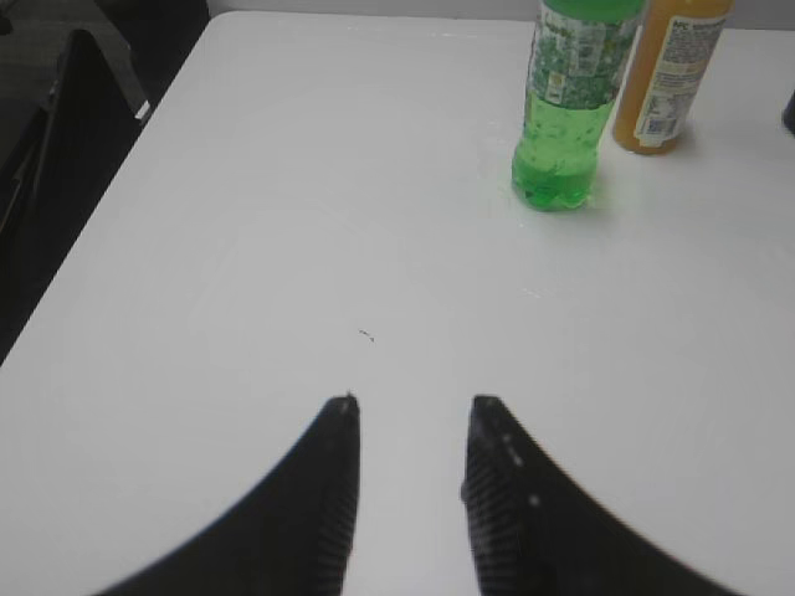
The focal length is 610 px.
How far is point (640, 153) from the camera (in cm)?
50.0
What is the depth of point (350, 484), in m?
0.105
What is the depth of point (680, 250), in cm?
43.9
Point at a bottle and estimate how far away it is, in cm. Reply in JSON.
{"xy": [584, 40], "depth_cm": 35.3}
